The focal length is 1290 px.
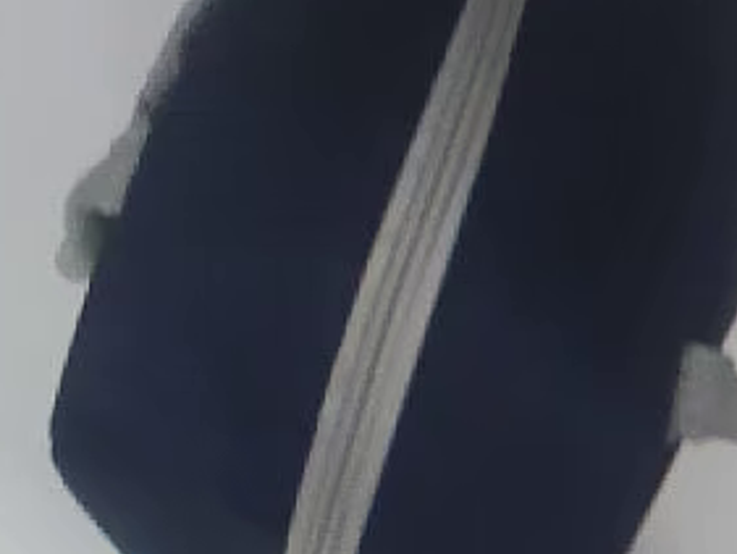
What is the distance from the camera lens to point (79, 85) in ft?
1.678

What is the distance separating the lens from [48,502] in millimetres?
465

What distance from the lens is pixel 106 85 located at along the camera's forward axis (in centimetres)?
51.1

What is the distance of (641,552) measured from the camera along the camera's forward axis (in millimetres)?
445

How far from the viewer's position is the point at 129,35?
51.6 centimetres

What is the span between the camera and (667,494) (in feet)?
1.480

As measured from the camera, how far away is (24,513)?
18.28 inches
